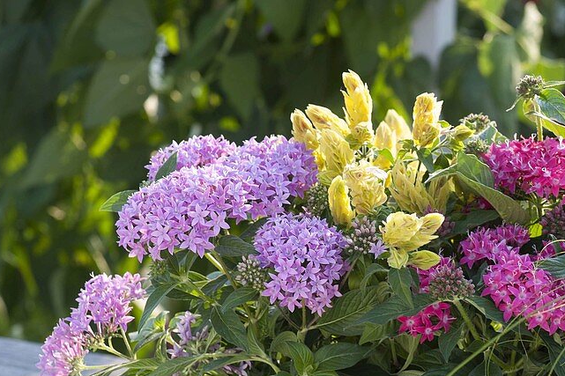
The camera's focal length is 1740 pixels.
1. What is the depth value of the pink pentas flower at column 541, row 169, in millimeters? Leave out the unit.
1148
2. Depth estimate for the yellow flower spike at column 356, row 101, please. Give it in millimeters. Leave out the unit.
1194
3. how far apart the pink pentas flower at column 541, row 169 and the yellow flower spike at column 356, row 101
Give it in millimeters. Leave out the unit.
143
